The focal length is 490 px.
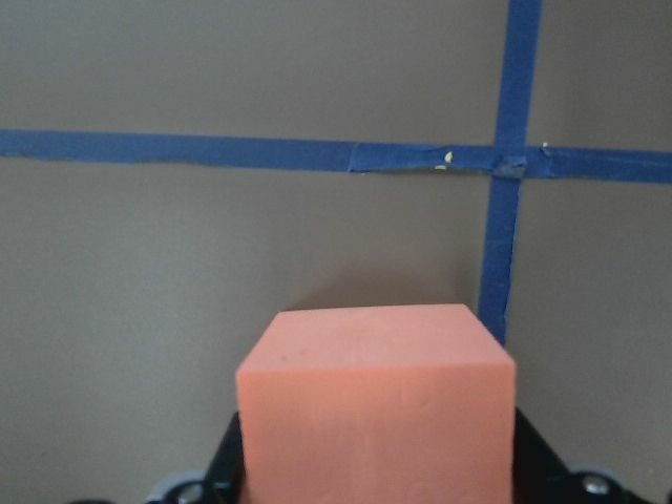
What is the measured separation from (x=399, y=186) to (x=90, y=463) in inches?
5.90

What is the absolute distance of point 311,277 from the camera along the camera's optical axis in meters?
0.17

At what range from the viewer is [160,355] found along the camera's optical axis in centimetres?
17.2

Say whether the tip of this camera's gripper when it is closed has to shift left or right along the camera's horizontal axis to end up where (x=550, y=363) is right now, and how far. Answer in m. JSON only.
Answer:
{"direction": "right", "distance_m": 0.060}

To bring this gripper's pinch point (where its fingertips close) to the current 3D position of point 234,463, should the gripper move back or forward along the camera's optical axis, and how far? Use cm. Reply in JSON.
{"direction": "back", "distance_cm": 3.7}

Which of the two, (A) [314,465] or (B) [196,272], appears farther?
(B) [196,272]

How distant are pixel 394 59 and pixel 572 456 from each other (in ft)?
0.41

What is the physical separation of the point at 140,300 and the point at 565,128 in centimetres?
15.3

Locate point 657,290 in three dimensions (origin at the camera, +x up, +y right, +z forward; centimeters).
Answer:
(-1.2, 10.5, 15.9)

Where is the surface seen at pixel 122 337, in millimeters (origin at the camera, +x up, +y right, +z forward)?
(-30, -76, 172)

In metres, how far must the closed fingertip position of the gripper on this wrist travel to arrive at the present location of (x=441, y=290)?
0.05

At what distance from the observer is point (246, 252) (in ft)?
0.54

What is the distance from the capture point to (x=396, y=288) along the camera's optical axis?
0.16 metres

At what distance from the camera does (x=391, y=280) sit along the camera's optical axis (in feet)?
0.54

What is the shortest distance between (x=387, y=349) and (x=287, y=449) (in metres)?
0.03

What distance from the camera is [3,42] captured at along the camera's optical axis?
0.532 ft

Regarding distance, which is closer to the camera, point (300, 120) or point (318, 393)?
point (318, 393)

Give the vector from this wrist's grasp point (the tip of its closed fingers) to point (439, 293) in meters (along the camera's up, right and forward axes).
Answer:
(0.044, 0.022, 0.003)

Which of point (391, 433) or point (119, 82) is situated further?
point (119, 82)

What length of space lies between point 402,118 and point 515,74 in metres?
0.04

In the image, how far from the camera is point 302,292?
0.545ft

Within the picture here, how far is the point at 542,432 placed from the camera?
134mm

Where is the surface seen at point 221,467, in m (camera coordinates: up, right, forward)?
(-0.054, -0.029, 0.123)

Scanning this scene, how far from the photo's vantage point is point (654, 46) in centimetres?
15.1
